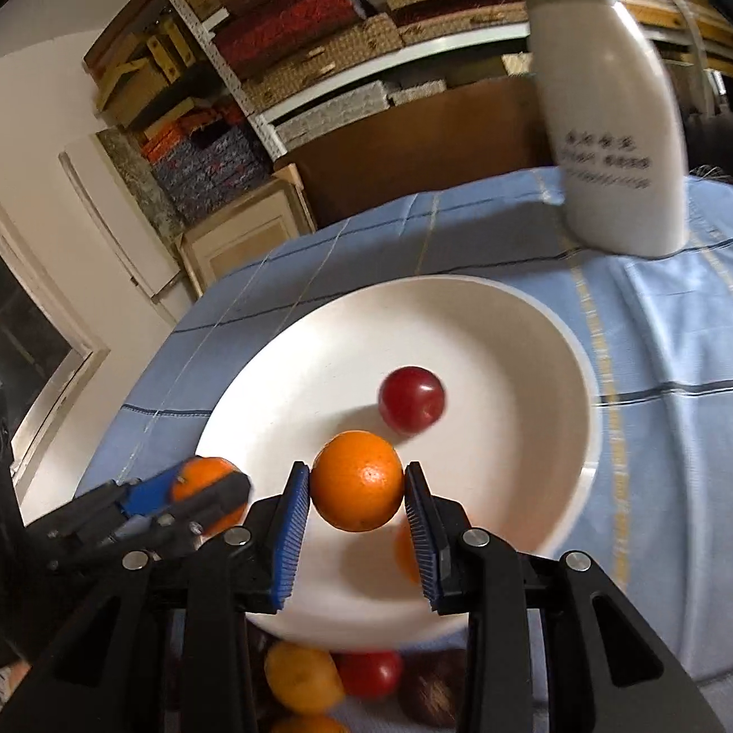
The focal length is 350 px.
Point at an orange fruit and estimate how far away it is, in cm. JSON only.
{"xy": [357, 472], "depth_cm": 10.9}
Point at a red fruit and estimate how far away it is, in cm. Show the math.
Pixel: (410, 395)
Edge pixels: (382, 418), (439, 380)
Size in the image = √((439 - 382)² + (418 - 380)²) = 69 px
Physical size ≈ 3.7 cm
Depth = focal length × physical size / size in the image = 350 × 3.7 / 69 = 18.8 cm
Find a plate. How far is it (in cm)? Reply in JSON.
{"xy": [513, 446], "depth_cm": 17.1}
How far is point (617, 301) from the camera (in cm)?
20.2
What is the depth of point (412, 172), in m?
0.924
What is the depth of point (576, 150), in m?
0.196
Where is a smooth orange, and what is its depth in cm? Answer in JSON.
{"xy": [201, 472], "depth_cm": 16.4}
